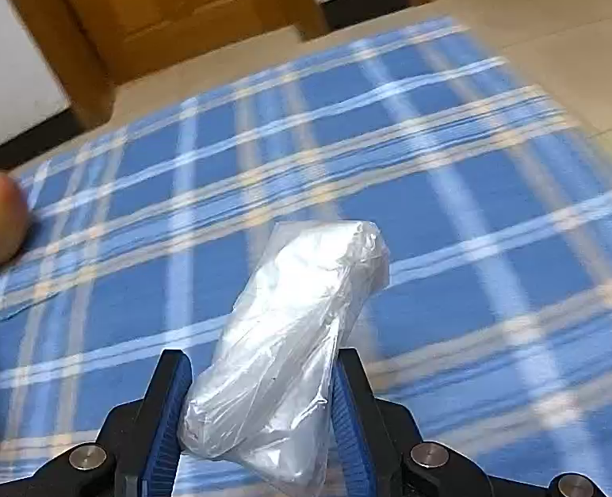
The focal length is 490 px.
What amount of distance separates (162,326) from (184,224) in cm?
7.3

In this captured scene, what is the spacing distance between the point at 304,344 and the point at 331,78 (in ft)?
0.948

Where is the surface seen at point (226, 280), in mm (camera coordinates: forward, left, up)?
(249, 41, -16)

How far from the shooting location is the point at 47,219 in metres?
0.344

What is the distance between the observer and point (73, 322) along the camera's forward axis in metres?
0.259

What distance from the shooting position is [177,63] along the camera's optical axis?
188.7 cm

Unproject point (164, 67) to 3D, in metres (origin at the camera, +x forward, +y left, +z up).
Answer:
(1.895, 0.584, 0.758)

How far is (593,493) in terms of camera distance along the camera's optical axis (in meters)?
0.067

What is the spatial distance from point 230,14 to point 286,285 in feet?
6.283

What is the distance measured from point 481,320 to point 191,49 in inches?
75.93

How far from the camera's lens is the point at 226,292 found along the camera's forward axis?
24.4 centimetres

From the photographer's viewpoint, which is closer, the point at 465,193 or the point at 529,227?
the point at 529,227

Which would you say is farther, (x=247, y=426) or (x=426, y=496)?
(x=247, y=426)

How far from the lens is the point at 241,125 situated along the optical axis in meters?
0.348

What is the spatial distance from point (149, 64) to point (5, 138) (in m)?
0.670

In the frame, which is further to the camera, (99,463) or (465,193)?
(465,193)

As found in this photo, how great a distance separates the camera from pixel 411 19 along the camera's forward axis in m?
1.607

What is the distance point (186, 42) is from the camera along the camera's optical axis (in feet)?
5.982

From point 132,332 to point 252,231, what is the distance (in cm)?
8.5

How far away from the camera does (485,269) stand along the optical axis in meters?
0.211

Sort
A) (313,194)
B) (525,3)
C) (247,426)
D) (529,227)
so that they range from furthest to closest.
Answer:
1. (525,3)
2. (313,194)
3. (529,227)
4. (247,426)

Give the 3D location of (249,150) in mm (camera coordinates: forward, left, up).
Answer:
(324, 38, 66)

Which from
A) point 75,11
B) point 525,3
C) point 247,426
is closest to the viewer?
point 247,426
